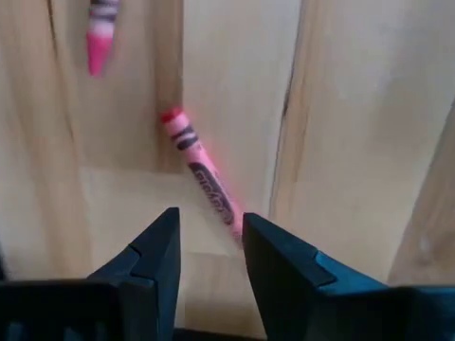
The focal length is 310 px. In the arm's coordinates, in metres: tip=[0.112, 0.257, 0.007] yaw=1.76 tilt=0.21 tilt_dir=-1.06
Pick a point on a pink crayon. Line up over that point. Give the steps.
Pink crayon: at (199, 175)
Spot straight below the gripper: (225, 201)
Offset right in the image ≈ -0.010 m
Offset up in the image ≈ 0.011 m
Image right, in the arm's axes = (cos(yaw), sin(yaw)) = (cos(1.76), sin(1.76)) = (-0.188, 0.982)
Image up, in the arm's axes = (-sin(yaw), cos(yaw)) = (-0.982, -0.188)
Move = offset right × image right + offset up × image up = -0.010 × (-0.188, 0.982) + 0.011 × (-0.982, -0.188) = (-0.009, -0.012) m
New position = tip + move = (0.112, 0.257) + (-0.009, -0.012) = (0.103, 0.245) m
Length of the move = √((-0.009)² + (-0.012)²) = 0.015 m
Already lined up (within 0.02 m)? 0.015 < 0.02, so yes
